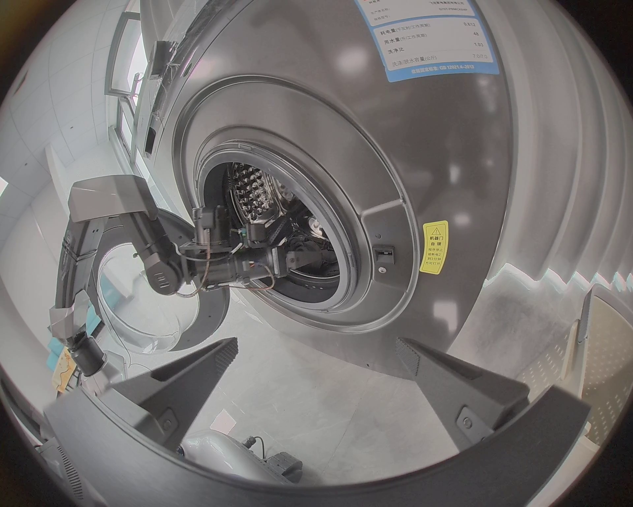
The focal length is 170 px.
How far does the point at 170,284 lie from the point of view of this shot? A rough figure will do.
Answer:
0.20 m
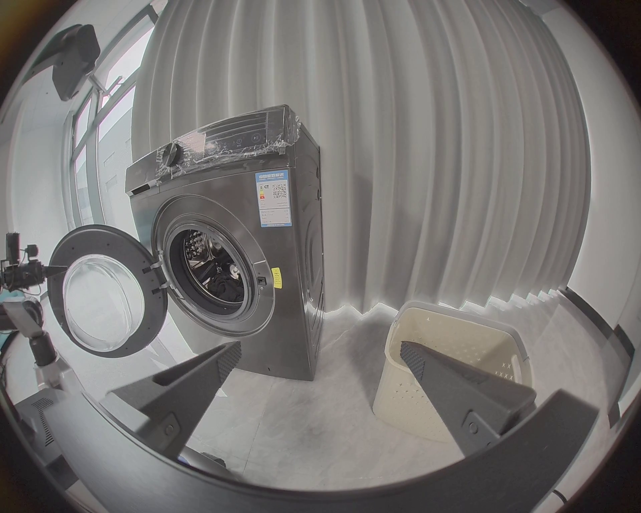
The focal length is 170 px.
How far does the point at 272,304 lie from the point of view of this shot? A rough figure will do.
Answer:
0.43 m
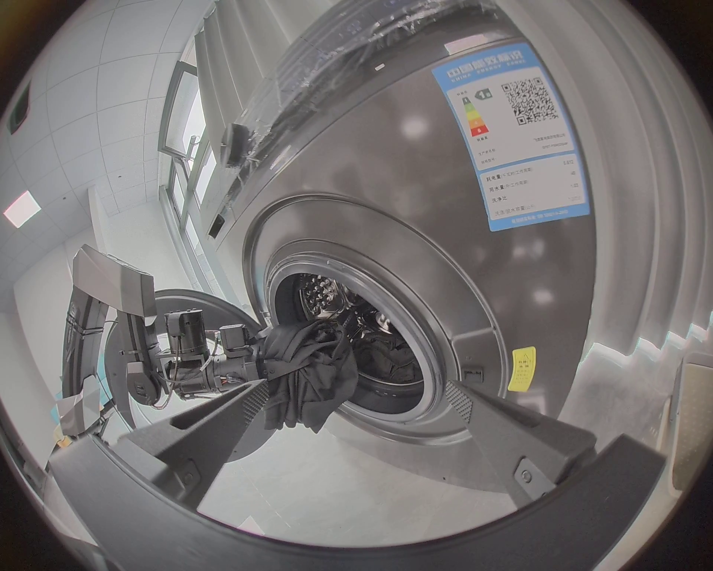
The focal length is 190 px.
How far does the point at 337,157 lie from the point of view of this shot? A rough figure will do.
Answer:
0.13 m
